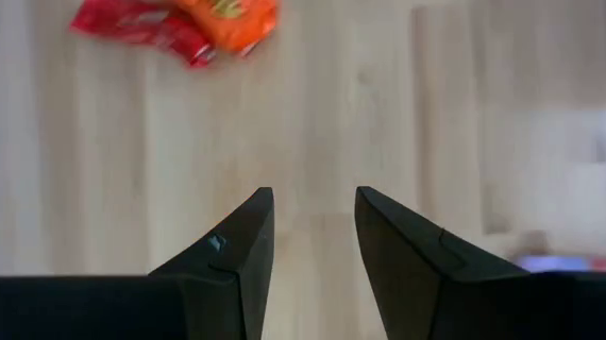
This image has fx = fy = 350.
What distance is the red candy packet near (x=116, y=16) from the robot's fingertips, in inches? Roughly is fine. Don't use digits. Seven inches
Sideways move to line up with the orange candy packet near (x=232, y=6), please. Report lengths in inches. Roughly is fine. Don't use digits. Two inches left
For pointing straight at the orange candy packet near (x=232, y=6), is the needed shift up or down in the camera frame? Up
tcp to the orange candy packet near (x=232, y=6) along the approach axis, how far
Report lengths in inches. Roughly is fine. Don't use digits. Five inches
